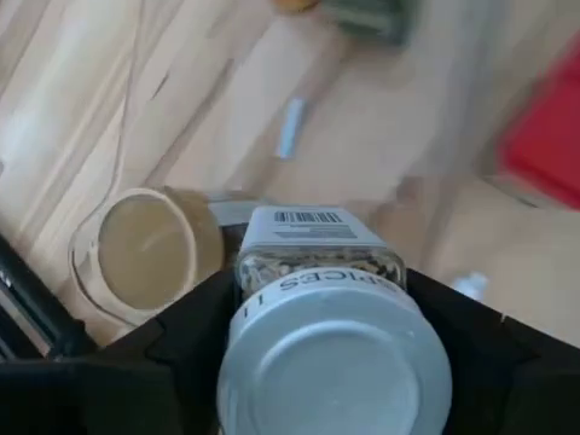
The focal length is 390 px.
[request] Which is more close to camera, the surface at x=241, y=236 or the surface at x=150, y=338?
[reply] Of the surface at x=241, y=236 and the surface at x=150, y=338, the lower depth value goes to the surface at x=150, y=338.
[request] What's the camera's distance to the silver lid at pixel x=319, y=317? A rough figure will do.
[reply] The camera sees the silver lid at pixel x=319, y=317 at a depth of 66 mm.
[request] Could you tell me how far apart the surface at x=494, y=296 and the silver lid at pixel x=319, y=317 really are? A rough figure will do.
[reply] The real-world distance between the surface at x=494, y=296 and the silver lid at pixel x=319, y=317 is approximately 213 mm.
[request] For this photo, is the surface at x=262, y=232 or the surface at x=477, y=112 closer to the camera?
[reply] Comparing how far the surface at x=262, y=232 and the surface at x=477, y=112 are from the camera, the nearer is the surface at x=262, y=232.
